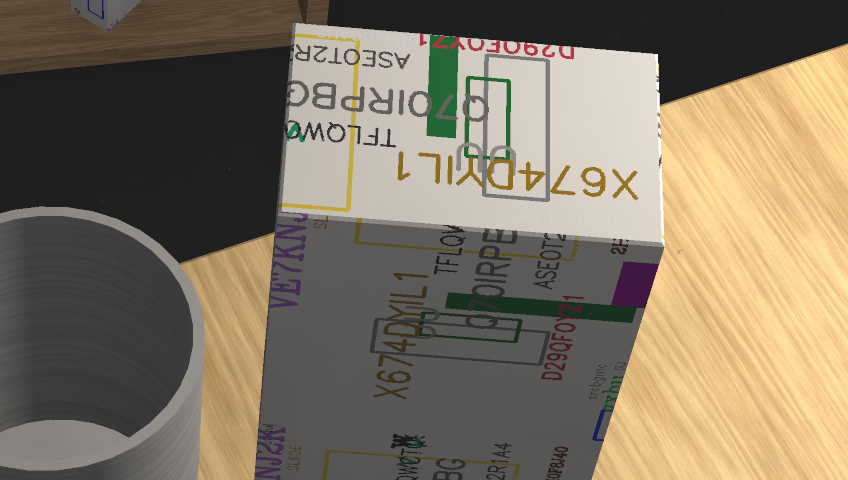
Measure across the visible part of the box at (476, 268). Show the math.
Actual span ≈ 9.6 cm
Opposite edges: (273, 251), (652, 283)
Span in the image = √((652 - 273)² + (283 - 251)²) = 380 px
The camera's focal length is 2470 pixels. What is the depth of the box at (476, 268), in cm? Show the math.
Distance from the camera = focal length · actual span / span in the image = 2470 · 9.6 / 380 = 62.4 cm
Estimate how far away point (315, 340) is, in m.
0.648
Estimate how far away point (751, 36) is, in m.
2.062
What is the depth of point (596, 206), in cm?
61.3
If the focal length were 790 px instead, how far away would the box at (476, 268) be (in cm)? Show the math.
Distance from the camera = focal length · actual span / span in the image = 790 · 9.6 / 380 = 20.0 cm
